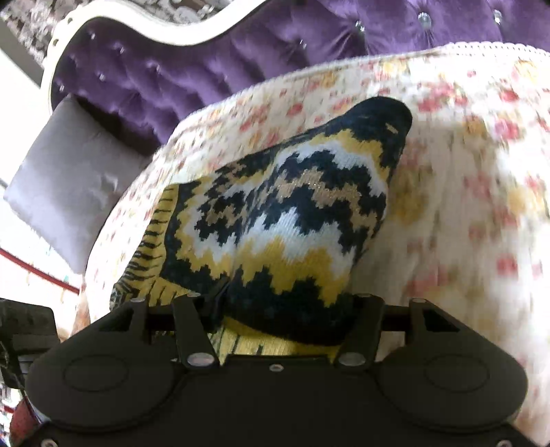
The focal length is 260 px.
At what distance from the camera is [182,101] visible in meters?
0.523

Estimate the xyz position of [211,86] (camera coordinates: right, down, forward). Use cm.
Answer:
(-14.1, -29.1, 46.4)

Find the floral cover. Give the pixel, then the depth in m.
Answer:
[464, 206], 0.117 m

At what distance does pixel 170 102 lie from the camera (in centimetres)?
53.0

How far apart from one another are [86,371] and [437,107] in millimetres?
250

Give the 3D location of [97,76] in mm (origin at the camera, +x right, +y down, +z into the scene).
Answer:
(-485, -399, 466)

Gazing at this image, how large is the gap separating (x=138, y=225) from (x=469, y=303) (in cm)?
43.4

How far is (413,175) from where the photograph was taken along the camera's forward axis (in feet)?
0.470

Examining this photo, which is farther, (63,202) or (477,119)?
(63,202)

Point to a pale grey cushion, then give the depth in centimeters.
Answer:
(72, 175), 47.2 centimeters

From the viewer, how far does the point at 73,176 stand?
0.473m

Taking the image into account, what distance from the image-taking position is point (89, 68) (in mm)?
446

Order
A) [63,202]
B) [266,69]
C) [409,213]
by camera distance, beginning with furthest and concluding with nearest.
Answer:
[63,202] > [266,69] > [409,213]

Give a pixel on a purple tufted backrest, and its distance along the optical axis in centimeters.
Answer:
(193,69), 44.4 centimeters

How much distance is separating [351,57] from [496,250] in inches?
11.72

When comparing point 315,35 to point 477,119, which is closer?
point 477,119

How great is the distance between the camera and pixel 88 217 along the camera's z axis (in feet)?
1.661

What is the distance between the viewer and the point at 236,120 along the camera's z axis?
0.369 metres

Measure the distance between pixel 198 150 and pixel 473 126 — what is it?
0.376 meters

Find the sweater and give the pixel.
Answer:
(285, 220)

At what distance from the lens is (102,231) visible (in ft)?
1.674
